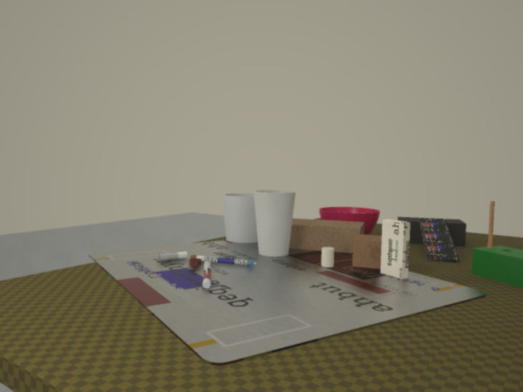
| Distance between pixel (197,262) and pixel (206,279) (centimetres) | 11.4 cm |
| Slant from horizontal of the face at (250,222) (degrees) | 85 deg |
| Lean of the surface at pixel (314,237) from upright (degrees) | 0 deg |
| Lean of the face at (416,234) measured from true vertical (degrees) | 0 deg |
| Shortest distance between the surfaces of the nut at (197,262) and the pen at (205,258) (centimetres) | 1.3 cm |
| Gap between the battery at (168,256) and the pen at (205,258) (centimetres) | 1.1 cm |
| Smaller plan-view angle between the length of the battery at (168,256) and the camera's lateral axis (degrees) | 32 deg |
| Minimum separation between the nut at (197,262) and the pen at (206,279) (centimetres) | 0.7 cm |
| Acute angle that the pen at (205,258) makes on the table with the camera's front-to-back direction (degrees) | 71 deg |
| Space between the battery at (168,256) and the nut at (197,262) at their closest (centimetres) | 3.6 cm |
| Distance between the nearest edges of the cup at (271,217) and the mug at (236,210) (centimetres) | 6.3 cm |
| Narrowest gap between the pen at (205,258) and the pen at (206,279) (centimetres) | 0.6 cm |
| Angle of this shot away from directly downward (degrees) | 86 deg |
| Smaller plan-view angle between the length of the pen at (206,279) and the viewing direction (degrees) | 7 deg |
